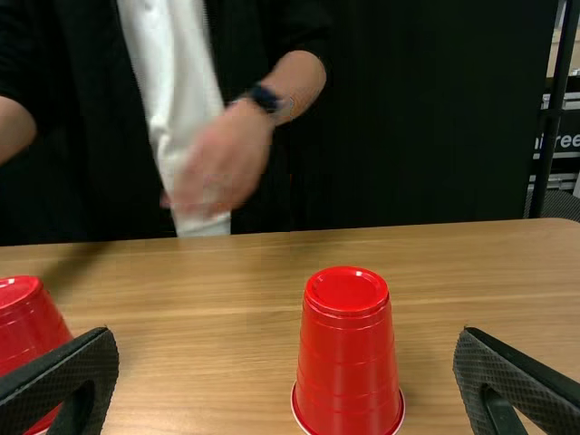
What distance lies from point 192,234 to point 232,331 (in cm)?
31.1

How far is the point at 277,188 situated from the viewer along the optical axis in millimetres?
674

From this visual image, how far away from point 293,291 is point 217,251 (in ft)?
0.59

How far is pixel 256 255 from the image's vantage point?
0.57 m

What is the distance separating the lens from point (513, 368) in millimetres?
70

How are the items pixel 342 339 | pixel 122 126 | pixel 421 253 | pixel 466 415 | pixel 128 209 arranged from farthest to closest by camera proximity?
pixel 128 209
pixel 122 126
pixel 421 253
pixel 466 415
pixel 342 339

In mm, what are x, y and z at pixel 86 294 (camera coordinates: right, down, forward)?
(-283, 108, 500)

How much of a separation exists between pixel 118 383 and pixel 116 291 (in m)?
0.19

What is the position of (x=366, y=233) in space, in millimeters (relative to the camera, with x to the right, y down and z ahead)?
(144, 25, 616)

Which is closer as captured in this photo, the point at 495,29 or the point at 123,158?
the point at 123,158

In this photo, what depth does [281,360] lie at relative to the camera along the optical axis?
355mm

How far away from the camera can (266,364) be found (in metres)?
0.35

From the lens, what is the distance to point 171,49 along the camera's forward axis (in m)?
0.54

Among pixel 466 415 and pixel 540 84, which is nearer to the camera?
pixel 466 415

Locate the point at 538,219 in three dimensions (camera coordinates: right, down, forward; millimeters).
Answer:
(450, 1, 615)

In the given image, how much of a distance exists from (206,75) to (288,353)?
44.4 cm

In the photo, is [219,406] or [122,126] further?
[122,126]

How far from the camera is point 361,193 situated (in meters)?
0.85

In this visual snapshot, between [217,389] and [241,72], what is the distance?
0.48 meters

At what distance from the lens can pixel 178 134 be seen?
1.908ft

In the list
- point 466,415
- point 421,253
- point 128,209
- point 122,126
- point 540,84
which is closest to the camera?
point 466,415

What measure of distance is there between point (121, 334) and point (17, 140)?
12.64 inches

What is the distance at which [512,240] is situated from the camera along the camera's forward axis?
55.1 centimetres
